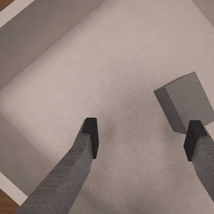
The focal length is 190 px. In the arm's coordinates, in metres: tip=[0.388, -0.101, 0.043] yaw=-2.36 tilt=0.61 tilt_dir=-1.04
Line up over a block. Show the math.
Block: pixel (184, 102)
Spot straight below the gripper: (126, 124)
Error right in the picture: about 0.048 m
Error up in the picture: about 0.024 m
Picture right, in the arm's axes = (cos(yaw), sin(yaw)) = (cos(-2.36), sin(-2.36)) = (-0.710, -0.704)
Picture up, in the arm's axes = (-sin(yaw), cos(yaw)) = (0.704, -0.710)
Move = error right * picture right + error up * picture up = 0.048 * (-0.710, -0.704) + 0.024 * (0.704, -0.710) = (-0.017, -0.051) m
Target = tip + move = (0.388, -0.101) + (-0.017, -0.051) = (0.371, -0.152) m
Distance to move = sqrt((-0.017)^2 + (-0.051)^2) = 0.054 m
Lined up before moving (within 0.02 m)? 0.054 >= 0.02, so no
